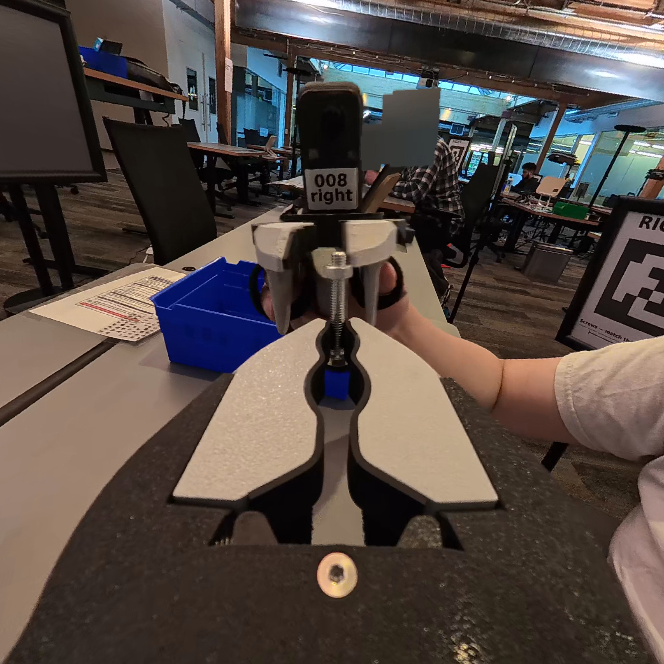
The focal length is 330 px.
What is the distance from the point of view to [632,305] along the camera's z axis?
607 mm

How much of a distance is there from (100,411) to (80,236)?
3.304 m

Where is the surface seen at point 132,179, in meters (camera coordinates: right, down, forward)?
(-0.592, -0.451, 1.028)

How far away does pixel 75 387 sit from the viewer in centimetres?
41.6

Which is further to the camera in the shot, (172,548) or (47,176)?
(47,176)

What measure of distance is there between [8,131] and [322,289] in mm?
830

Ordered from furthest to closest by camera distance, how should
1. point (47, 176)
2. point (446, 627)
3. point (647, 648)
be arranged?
1. point (47, 176)
2. point (647, 648)
3. point (446, 627)

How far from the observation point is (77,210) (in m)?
3.600

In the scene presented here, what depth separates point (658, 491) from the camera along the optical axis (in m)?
0.284

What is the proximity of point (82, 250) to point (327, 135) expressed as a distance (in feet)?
10.357

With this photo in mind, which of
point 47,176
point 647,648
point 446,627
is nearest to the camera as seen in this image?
point 446,627

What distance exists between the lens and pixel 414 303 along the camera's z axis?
0.904m

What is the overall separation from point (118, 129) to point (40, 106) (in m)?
0.327

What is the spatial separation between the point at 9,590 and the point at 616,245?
93.0 centimetres

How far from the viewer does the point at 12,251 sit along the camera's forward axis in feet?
8.080

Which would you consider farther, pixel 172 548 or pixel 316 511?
pixel 316 511

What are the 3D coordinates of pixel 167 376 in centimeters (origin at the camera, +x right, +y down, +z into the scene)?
(-22.2, 6.3, 45.6)

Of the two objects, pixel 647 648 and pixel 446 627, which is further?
pixel 647 648

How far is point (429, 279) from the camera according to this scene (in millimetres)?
1117

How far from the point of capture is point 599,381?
1.033ft

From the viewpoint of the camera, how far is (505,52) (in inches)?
188.89

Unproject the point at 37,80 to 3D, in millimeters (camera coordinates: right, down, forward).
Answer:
(-574, -491, 687)

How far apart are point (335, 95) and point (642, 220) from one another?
0.666 metres
